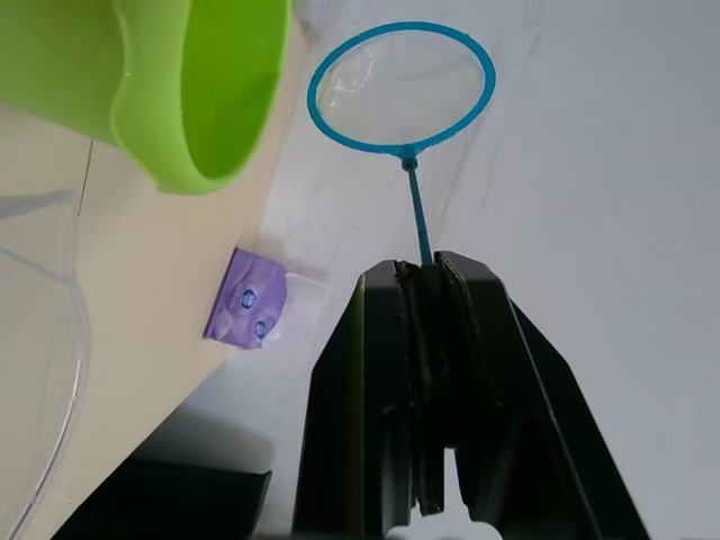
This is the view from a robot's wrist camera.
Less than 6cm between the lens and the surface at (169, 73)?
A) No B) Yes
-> A) No
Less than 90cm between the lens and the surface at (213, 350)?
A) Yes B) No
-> A) Yes
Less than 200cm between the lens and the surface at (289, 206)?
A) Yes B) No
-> A) Yes
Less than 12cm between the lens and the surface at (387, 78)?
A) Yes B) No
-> B) No
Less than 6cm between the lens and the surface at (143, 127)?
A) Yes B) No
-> B) No
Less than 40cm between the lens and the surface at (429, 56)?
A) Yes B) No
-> A) Yes
